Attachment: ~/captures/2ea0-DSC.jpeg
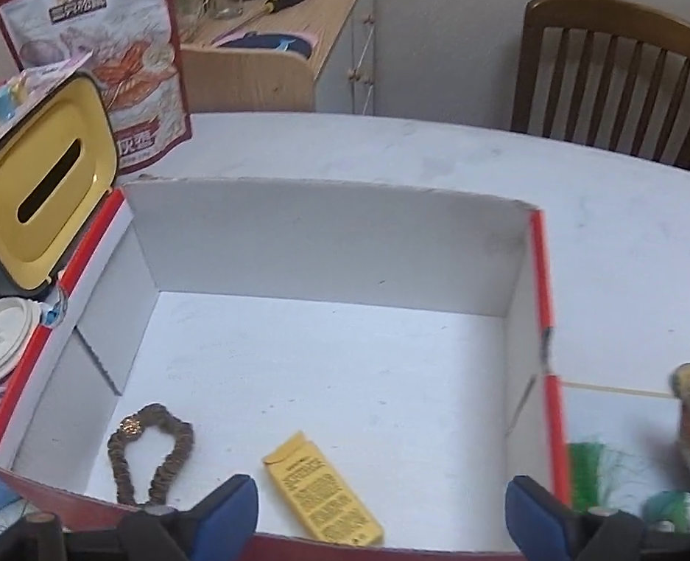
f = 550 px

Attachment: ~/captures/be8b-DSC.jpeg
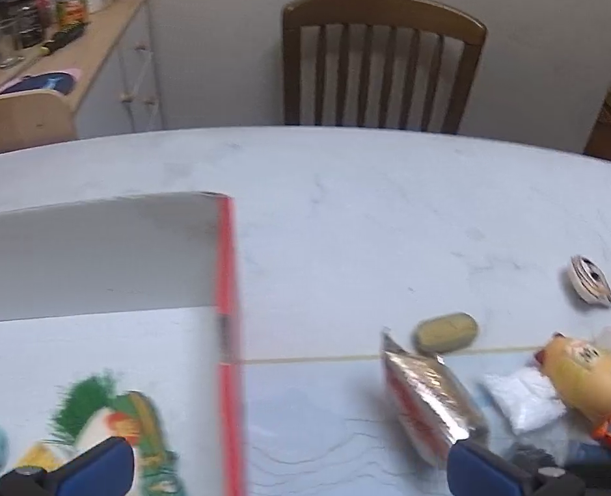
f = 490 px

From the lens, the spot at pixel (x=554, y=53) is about 1156mm away.
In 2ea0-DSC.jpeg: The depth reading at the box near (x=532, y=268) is 309mm.
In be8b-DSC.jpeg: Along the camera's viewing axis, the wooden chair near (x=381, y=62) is 1098mm out.
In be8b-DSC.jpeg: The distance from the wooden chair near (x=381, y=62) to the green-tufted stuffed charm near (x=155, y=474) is 1063mm.
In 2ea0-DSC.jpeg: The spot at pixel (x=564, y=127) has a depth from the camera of 1115mm.
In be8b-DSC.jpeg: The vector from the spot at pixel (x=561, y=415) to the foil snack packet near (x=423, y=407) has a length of 145mm.
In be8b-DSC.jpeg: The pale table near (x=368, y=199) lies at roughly 482mm from the camera.
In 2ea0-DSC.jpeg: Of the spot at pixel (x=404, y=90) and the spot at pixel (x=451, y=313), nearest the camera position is the spot at pixel (x=451, y=313).
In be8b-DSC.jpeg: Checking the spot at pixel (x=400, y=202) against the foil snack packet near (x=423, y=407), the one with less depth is the foil snack packet near (x=423, y=407).
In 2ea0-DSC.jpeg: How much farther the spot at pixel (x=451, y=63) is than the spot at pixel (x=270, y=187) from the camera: 813mm.
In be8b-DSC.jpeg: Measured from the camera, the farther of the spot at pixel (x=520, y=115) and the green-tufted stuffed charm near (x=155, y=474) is the spot at pixel (x=520, y=115).
